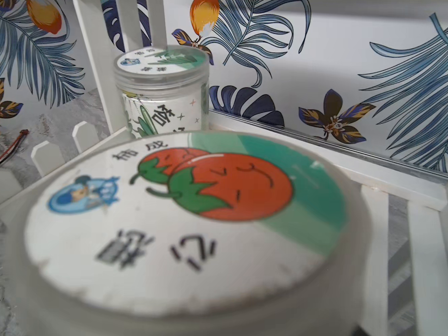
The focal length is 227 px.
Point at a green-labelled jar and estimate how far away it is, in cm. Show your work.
Location: (163, 92)
Edges: (121, 95), (208, 83)
Apparent span = √((208 - 121)² + (95 - 83)²) = 88 px
Real span ≈ 7.2 cm
Depth = focal length × real span / apparent span = 227 × 7.2 / 88 = 18.6 cm
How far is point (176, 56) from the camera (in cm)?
19.8
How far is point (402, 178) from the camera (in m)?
0.195
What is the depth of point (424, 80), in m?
0.369
